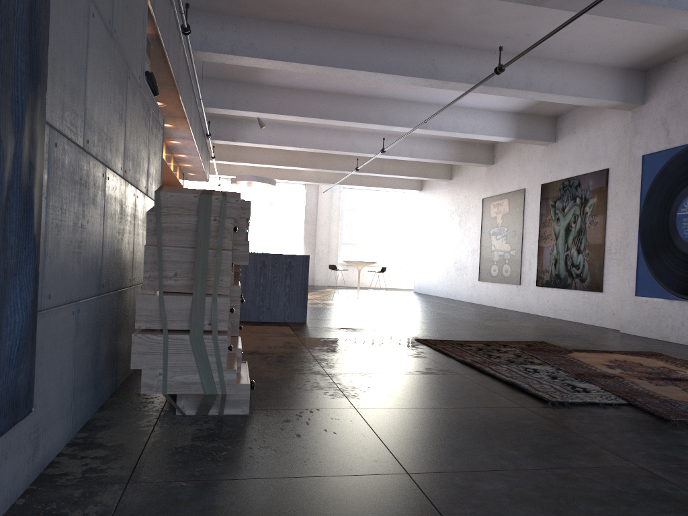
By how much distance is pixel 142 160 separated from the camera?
4.38 metres

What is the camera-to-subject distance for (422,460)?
2667 mm

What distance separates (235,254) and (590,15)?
18.7 ft

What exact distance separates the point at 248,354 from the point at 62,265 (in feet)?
10.0

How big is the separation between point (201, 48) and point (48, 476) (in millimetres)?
6451

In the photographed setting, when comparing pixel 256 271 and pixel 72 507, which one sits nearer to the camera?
pixel 72 507

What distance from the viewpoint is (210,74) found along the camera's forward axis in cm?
1009

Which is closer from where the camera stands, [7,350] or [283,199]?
[7,350]

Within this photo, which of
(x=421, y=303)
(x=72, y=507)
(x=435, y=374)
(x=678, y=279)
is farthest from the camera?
(x=421, y=303)

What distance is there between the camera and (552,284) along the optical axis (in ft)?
38.4

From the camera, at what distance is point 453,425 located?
328 cm

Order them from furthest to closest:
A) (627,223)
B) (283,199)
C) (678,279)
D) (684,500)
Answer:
(283,199), (627,223), (678,279), (684,500)

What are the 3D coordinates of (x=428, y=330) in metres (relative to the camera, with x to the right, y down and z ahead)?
(0.82, 0.82, 8.15)

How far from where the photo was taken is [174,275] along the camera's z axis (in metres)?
3.27

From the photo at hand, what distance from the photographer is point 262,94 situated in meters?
10.5

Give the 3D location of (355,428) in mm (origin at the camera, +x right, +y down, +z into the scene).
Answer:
(-74, 830, 3137)

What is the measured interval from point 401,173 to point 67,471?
50.5ft

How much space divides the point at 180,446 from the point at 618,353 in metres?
5.30

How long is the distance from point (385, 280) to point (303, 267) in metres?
14.7

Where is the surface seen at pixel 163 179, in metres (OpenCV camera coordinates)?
(-4.25, -1.90, 12.29)

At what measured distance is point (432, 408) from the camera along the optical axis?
3673mm

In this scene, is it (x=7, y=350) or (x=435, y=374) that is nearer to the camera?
(x=7, y=350)

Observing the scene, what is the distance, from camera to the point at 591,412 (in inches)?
148
